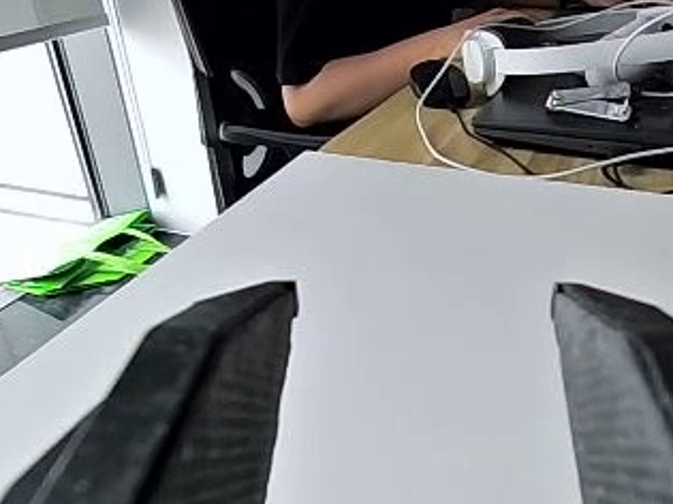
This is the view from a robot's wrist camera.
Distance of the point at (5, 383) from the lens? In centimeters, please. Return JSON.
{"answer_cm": 34.5}
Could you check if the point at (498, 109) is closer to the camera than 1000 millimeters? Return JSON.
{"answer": true}
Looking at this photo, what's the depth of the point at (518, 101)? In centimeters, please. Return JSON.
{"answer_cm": 63.6}
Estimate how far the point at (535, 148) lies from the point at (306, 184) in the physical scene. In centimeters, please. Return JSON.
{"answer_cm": 21.8}
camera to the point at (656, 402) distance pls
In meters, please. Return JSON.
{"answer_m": 0.059}
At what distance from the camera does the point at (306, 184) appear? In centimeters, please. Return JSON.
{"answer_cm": 54.2}
